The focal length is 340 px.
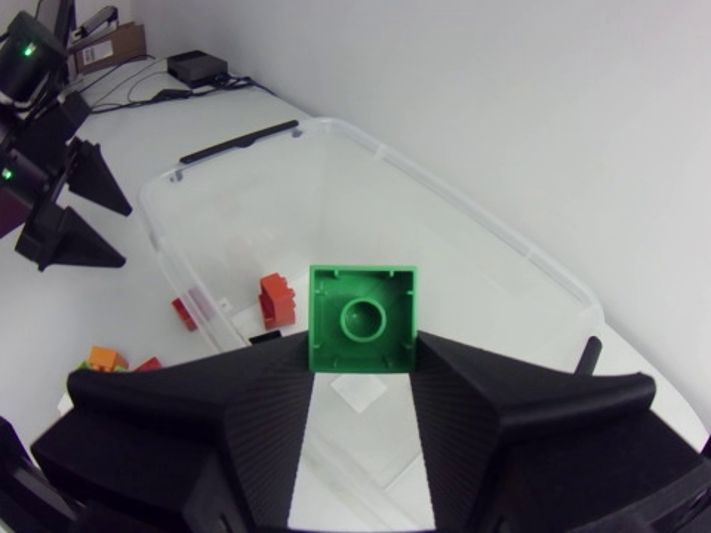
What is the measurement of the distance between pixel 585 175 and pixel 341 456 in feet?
1.42

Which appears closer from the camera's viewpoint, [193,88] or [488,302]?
[488,302]

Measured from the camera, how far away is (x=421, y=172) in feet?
0.80

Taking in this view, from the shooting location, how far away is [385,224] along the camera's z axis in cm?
28.6

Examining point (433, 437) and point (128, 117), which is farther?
point (128, 117)

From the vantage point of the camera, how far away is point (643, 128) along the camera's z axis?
0.26 meters

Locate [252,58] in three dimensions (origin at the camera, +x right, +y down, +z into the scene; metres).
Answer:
(-0.280, -0.548, 0.742)

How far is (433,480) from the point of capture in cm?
7.1

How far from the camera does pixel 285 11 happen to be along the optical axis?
1.893 ft

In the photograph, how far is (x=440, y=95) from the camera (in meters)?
0.46

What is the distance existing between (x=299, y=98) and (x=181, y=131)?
276mm

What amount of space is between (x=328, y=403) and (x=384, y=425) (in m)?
0.06

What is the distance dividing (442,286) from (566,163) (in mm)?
275

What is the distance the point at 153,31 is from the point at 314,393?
1.96m

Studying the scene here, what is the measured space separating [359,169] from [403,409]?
0.22 metres

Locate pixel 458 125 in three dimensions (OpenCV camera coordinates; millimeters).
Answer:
(155, -213, 460)

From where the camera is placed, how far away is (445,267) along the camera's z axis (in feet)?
0.85

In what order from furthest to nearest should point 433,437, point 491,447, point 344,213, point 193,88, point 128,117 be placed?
1. point 193,88
2. point 128,117
3. point 344,213
4. point 433,437
5. point 491,447

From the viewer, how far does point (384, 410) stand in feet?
0.97

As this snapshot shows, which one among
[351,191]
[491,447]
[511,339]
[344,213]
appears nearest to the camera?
[491,447]

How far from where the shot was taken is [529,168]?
411 mm

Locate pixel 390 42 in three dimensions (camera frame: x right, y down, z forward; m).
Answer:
(0.054, -0.366, 0.461)
